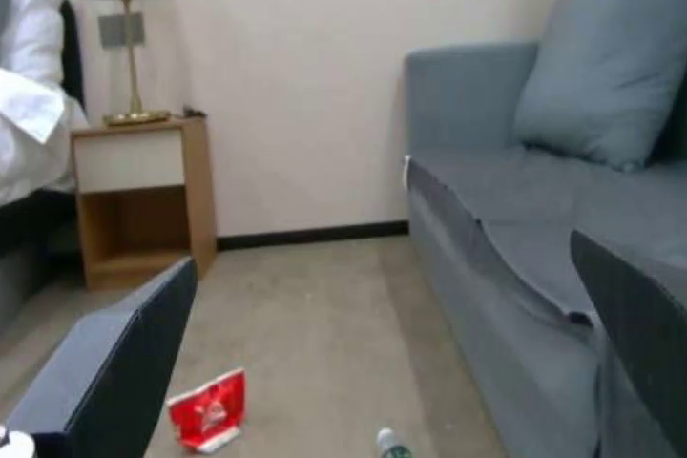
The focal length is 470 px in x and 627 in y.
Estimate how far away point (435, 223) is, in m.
1.191
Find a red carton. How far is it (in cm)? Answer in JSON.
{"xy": [208, 410], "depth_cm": 89.5}
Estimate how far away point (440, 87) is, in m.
1.773
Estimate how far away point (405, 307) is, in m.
1.375
